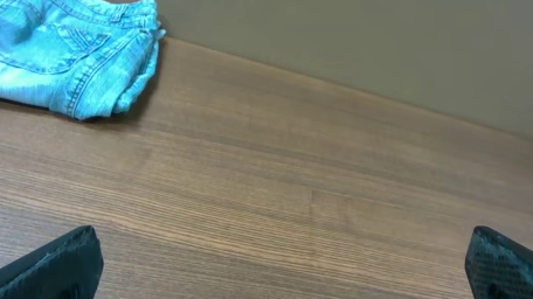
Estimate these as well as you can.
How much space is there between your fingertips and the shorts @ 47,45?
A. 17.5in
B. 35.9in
A.
